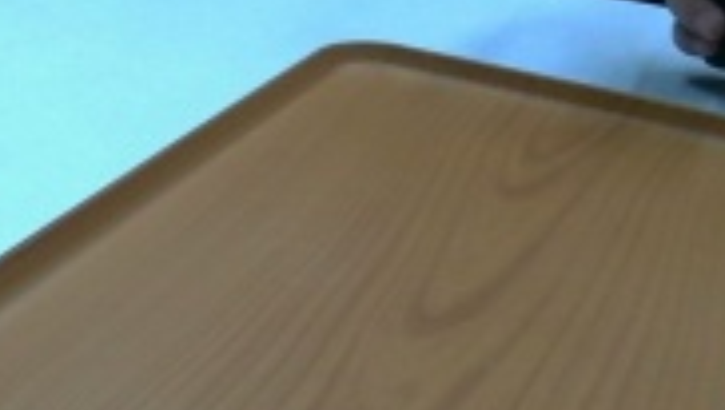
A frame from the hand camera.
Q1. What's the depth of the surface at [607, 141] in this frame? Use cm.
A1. 41.0 centimeters

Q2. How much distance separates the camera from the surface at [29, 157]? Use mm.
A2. 349 millimeters

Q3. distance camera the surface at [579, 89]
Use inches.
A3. 17.4 inches

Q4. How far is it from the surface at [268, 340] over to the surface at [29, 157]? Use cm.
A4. 15.8 centimeters

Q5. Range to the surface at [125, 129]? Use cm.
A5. 38.1 centimeters

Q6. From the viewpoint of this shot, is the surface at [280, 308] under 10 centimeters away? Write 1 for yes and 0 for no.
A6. 0

